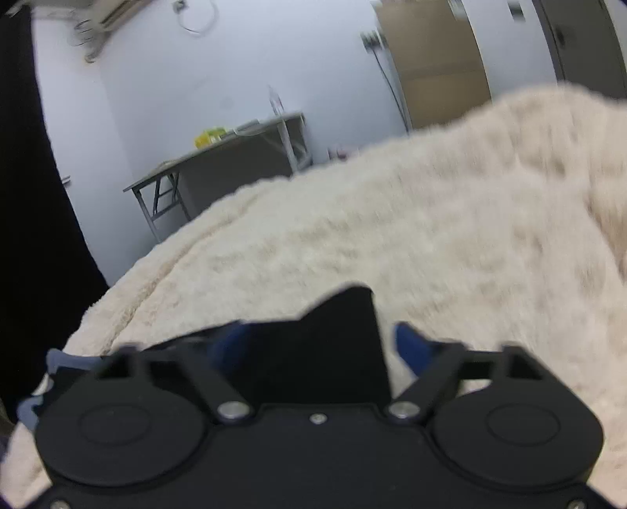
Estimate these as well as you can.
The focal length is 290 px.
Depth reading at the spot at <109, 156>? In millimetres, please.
about 1535 mm
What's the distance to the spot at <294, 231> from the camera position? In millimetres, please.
about 377 mm
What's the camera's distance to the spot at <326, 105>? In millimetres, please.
about 1362 mm
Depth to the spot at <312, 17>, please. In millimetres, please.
about 1130 mm
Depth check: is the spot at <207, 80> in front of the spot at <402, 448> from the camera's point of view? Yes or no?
no
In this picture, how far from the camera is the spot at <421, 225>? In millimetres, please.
about 299 mm
